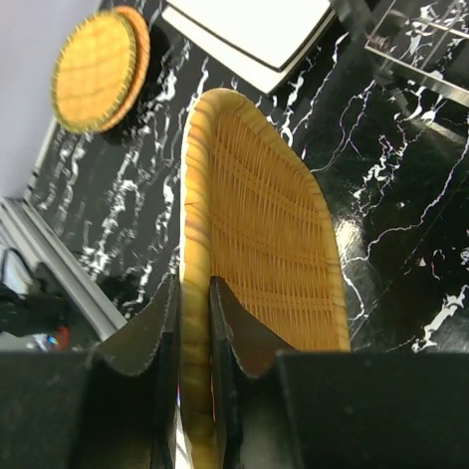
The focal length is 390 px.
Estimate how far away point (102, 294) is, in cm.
55.9
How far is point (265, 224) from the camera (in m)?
0.224
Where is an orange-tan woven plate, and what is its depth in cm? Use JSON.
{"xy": [93, 73], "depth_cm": 58.0}
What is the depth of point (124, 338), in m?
0.086
